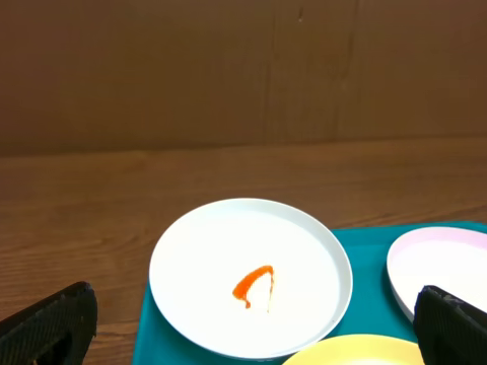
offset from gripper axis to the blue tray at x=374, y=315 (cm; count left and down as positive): -11, +16
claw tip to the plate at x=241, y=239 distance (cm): 26
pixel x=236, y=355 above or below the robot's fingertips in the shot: below
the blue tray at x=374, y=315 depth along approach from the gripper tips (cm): 14
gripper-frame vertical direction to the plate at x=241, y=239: down
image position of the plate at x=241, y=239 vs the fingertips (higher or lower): higher
